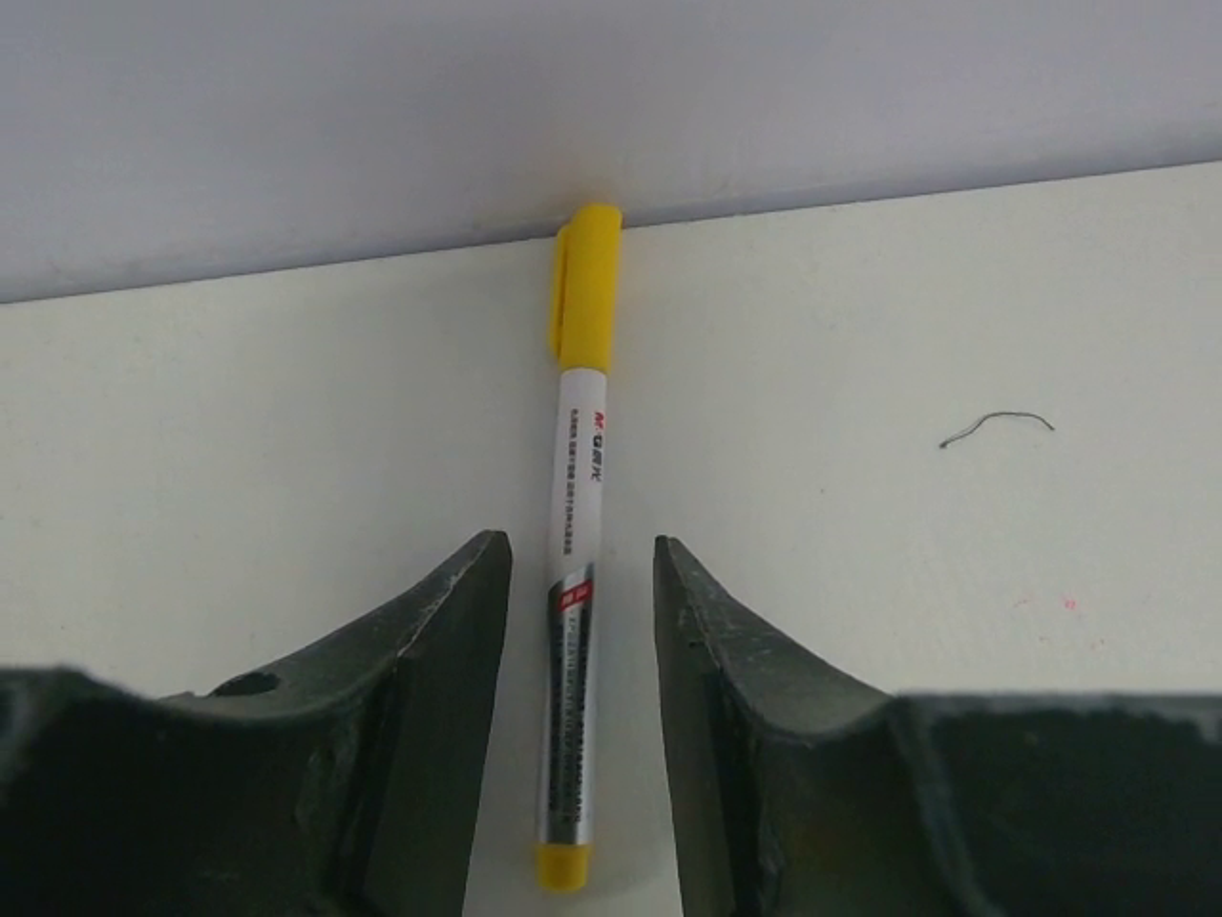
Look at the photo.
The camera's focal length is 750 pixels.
> Ignore everything else; how wide is the yellow cap seen at [587, 243]? Roughly is fine. Don't use digits.
Fourteen millimetres
> Depth estimate for the yellow cap seen at [587, 243], please. Roughly is fine. Don't use digits.
One hundred seventy-four millimetres
